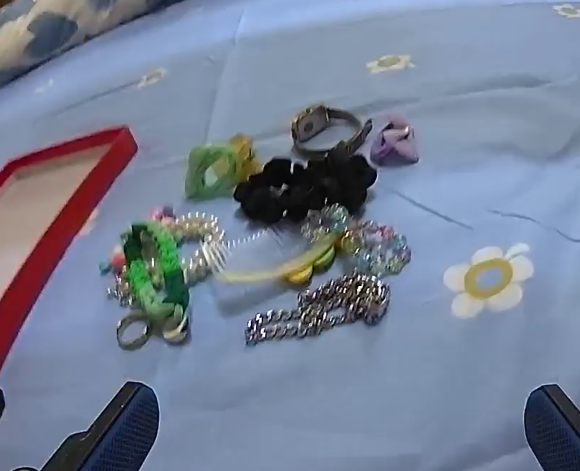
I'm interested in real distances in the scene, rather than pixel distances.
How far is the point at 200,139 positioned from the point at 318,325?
0.898 ft

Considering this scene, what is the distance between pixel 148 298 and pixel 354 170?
0.506 feet

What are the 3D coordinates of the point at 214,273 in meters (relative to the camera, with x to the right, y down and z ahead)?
(-0.048, 0.024, 0.277)

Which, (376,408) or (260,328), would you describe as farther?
(260,328)

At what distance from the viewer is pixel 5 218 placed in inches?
16.29

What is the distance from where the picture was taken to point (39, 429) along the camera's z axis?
207 mm

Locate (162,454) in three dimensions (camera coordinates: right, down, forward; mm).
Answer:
(-63, 103, 187)

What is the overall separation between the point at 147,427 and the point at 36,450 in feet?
0.505

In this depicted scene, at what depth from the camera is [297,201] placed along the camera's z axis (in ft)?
0.940

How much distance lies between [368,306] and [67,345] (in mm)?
194

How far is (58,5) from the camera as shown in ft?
2.805

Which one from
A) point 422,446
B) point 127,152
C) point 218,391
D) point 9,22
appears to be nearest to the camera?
point 422,446

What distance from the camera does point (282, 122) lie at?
424mm

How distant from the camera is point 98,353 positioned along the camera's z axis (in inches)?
9.74

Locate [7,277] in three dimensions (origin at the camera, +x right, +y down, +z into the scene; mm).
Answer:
(-251, 32, 332)

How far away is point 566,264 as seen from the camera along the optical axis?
0.212 meters

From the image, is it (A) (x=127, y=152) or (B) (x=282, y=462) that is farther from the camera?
(A) (x=127, y=152)

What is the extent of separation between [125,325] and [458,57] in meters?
0.415

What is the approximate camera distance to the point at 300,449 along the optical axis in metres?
0.179

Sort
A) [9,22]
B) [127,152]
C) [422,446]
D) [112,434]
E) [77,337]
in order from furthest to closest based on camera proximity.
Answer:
1. [9,22]
2. [127,152]
3. [77,337]
4. [422,446]
5. [112,434]

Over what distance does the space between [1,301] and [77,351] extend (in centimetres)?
8.2

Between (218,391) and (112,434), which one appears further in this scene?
(218,391)

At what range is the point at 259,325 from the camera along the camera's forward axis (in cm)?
24.1
